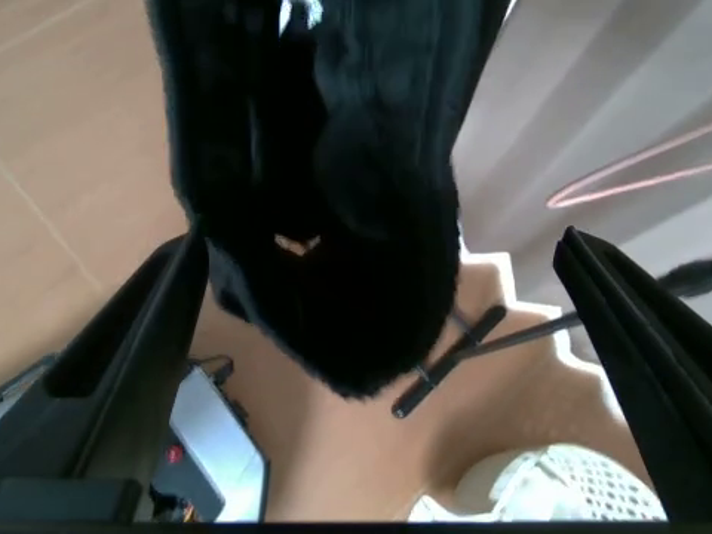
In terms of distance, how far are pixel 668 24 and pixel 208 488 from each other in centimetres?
97.7

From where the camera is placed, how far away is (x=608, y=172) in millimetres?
833

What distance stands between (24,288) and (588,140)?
121.2 centimetres

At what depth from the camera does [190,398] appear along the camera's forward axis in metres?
0.869

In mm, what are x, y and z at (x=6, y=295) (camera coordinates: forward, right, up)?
(1063, -794, -65)

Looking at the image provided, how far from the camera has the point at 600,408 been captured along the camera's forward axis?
1238 mm

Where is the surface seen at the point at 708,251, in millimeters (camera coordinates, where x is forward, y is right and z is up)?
(762, 564, 25)

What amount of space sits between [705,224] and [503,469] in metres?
0.623

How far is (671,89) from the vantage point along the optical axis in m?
0.648

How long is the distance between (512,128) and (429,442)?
0.738 m

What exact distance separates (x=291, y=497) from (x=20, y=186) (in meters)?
0.989

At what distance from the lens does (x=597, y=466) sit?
0.995 metres

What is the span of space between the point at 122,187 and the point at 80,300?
298 millimetres

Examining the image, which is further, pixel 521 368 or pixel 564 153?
pixel 521 368

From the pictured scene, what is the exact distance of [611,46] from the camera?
0.672m

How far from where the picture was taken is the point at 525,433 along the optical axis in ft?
3.916

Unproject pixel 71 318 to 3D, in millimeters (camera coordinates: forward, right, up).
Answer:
(1077, -650, -117)

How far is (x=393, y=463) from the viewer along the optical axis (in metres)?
1.124

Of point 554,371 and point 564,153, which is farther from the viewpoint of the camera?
point 554,371

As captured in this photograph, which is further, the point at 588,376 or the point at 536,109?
the point at 588,376

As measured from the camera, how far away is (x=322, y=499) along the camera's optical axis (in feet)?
3.522
